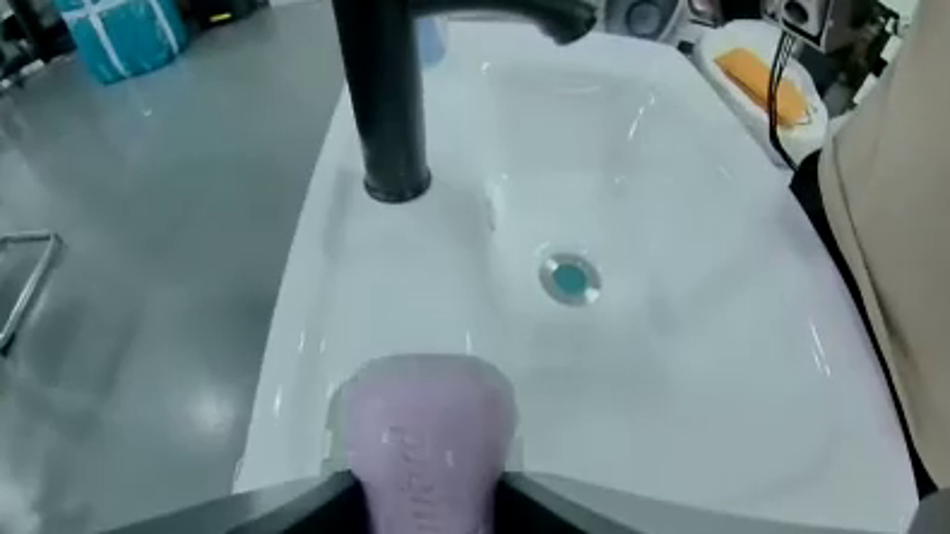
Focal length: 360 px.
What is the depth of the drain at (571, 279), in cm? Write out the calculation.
Actual span ≈ 5.3 cm
Opposite edges: (541, 276), (600, 283)
Apparent span = √((600 - 541)² + (283 - 276)²) = 59 px
Depth = focal length · actual span / apparent span = 360 · 5.3 / 59 = 32.3 cm
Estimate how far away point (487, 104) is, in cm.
29.1
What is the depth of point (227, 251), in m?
0.86
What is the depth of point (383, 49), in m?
0.15
